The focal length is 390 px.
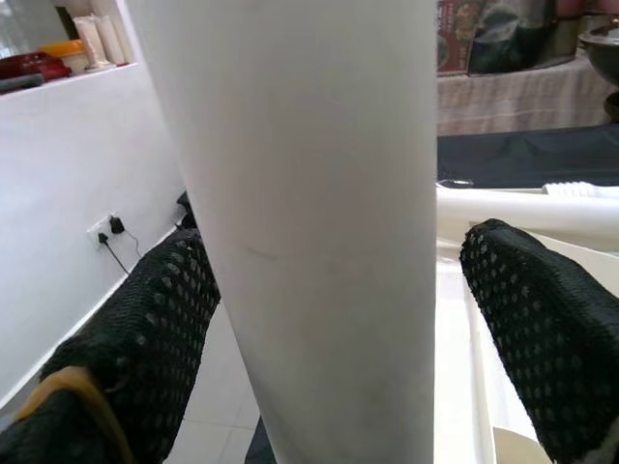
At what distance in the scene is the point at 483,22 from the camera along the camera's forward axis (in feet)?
3.041

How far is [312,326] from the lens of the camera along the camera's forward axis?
0.065 metres

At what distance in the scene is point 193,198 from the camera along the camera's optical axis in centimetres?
6.3

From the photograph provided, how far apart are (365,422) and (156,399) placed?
0.038 meters

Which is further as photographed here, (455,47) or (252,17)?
(455,47)

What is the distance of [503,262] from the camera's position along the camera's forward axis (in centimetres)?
8.1

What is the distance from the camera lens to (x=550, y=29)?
0.948m

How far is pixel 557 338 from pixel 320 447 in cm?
4.9

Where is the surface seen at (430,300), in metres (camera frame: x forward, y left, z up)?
(0.068, -0.021, -0.013)

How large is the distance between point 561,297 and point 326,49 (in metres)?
0.054

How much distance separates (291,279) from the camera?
0.062 metres

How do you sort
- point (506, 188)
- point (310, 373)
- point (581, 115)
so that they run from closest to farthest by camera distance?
point (310, 373), point (506, 188), point (581, 115)

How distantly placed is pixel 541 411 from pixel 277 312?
4.8 cm

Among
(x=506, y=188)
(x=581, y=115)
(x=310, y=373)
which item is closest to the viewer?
(x=310, y=373)

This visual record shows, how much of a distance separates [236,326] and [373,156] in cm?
3.8

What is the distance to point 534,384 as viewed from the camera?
6.8 cm

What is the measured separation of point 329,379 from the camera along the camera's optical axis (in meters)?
0.069

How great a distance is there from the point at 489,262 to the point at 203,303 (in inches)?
2.46

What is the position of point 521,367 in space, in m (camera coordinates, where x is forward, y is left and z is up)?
(0.072, -0.039, -0.026)

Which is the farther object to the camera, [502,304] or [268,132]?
[502,304]

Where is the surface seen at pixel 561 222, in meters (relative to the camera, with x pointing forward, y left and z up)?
(0.311, -0.199, 0.003)

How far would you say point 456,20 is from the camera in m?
0.940

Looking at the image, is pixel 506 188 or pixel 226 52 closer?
pixel 226 52
